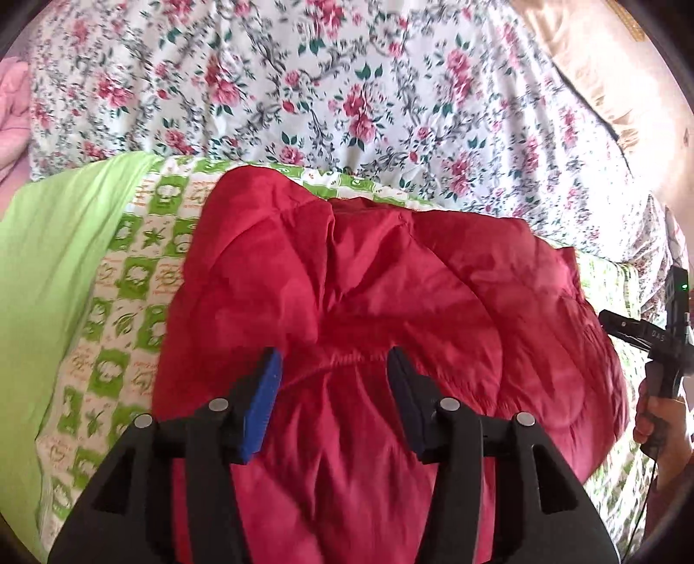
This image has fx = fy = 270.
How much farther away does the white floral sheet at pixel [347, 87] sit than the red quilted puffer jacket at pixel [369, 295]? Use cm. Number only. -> 5.3
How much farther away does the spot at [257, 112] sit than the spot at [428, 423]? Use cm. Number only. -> 15.4
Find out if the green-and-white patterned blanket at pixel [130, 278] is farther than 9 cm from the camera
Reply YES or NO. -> YES
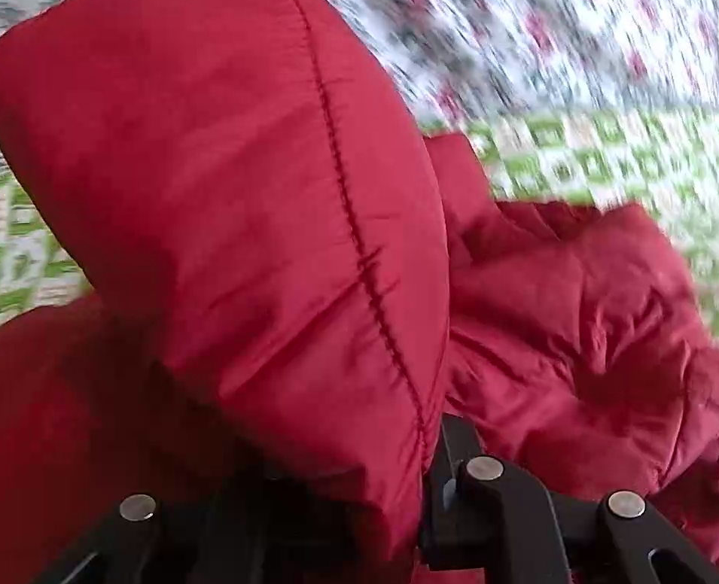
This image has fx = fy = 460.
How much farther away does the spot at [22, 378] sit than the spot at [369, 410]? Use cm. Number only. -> 5.5
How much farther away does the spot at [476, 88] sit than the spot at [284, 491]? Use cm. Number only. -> 33.8
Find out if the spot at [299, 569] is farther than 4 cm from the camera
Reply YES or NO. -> YES
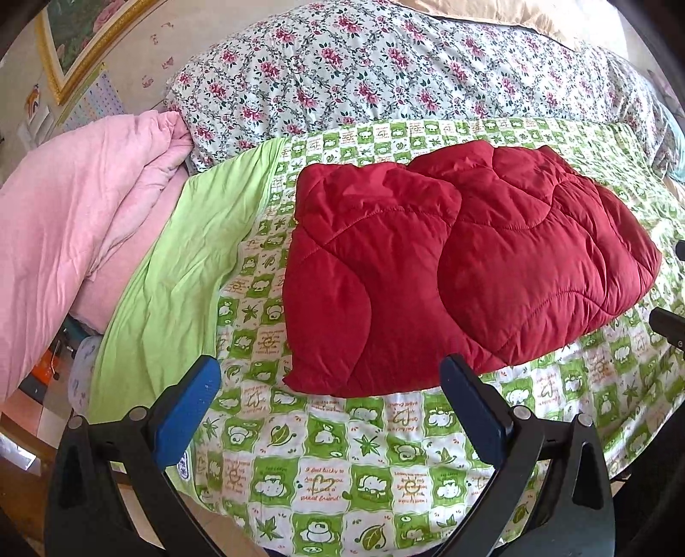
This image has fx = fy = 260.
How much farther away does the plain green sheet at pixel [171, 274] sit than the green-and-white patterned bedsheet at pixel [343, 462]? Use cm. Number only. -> 28.9
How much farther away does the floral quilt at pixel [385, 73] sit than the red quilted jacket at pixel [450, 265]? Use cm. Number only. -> 23.6
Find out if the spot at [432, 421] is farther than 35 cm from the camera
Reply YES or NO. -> NO
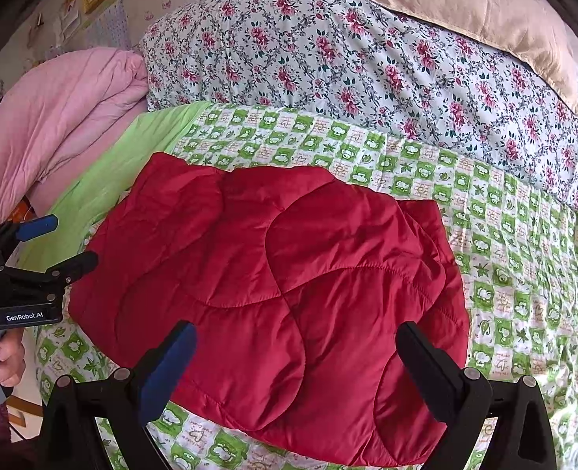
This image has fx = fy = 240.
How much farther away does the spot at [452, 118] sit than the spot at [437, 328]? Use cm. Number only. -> 19.3
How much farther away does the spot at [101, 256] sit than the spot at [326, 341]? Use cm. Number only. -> 7.4
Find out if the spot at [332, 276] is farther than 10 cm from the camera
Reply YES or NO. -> YES
